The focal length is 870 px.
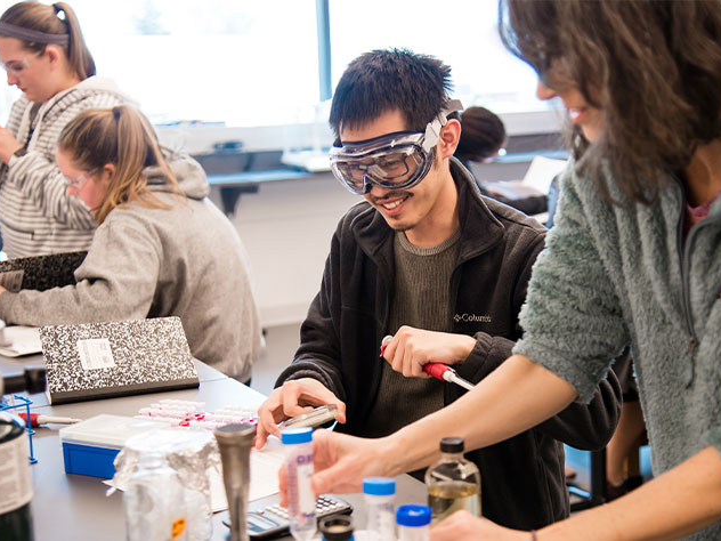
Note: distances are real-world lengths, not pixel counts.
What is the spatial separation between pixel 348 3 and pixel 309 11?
0.88 feet

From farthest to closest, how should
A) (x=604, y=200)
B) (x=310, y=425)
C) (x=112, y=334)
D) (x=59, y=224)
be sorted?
1. (x=59, y=224)
2. (x=112, y=334)
3. (x=310, y=425)
4. (x=604, y=200)

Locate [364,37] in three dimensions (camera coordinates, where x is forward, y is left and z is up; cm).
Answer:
(574, -3, 154)

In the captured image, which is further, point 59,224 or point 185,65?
point 185,65

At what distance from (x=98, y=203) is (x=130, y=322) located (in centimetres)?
71

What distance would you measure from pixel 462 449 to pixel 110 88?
250 cm

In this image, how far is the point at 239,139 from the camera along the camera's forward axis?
531 centimetres

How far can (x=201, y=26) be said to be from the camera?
5300 mm

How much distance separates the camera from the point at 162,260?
2.52 metres

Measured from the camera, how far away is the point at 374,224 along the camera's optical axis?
1972 mm

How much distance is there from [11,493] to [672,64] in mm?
917

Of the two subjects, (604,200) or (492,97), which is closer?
(604,200)

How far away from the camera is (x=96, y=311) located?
236cm

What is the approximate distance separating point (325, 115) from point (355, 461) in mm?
4411

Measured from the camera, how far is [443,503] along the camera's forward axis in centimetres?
112

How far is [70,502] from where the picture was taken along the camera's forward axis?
1425 mm

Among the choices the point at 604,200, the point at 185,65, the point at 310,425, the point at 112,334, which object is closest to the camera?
the point at 604,200

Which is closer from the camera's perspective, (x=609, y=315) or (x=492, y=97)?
(x=609, y=315)

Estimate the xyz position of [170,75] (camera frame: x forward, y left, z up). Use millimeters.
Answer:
(5294, 1148, 1176)

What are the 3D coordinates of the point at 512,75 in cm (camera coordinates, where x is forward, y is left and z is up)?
(625, -110, 140)

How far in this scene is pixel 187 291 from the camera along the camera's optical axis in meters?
2.56

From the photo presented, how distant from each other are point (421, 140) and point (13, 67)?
84.2 inches

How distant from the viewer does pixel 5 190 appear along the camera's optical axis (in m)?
3.19
